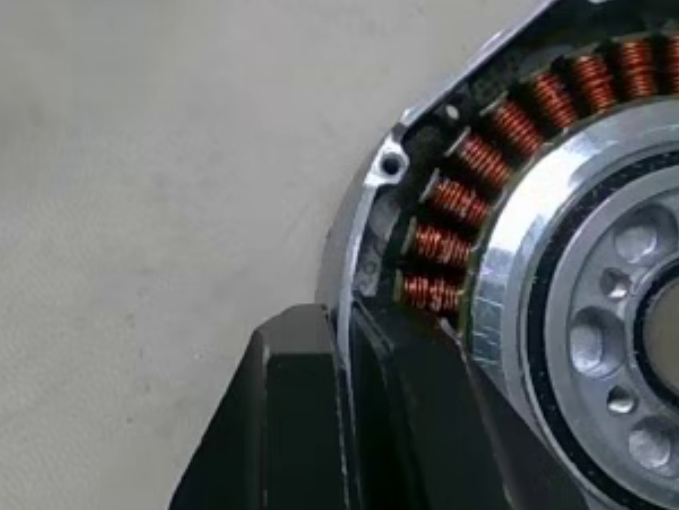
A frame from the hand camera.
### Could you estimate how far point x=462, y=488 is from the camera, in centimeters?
6.8cm

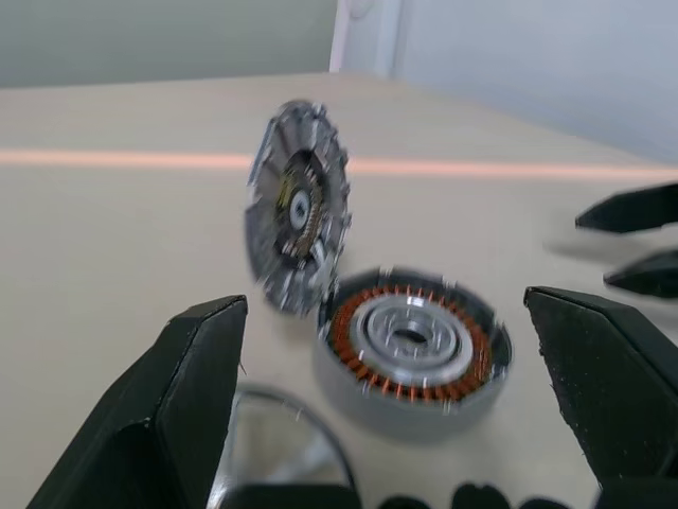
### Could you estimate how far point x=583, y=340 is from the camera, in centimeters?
8.0cm

